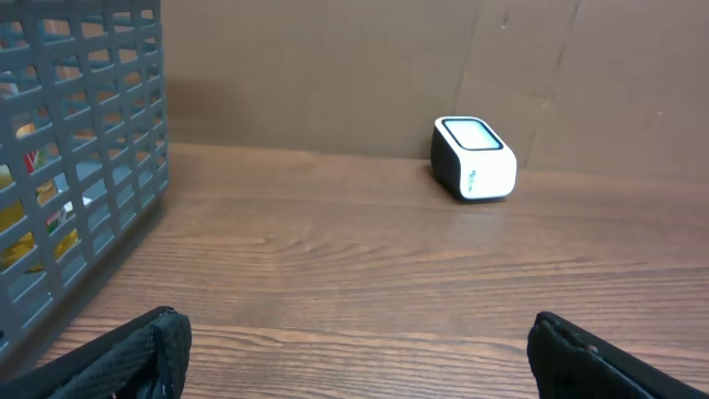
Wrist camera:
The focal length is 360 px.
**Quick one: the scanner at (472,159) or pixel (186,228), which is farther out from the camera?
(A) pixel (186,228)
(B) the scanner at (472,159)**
B

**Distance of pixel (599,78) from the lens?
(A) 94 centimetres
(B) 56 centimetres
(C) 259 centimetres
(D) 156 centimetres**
B

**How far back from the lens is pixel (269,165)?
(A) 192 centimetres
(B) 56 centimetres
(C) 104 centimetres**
B

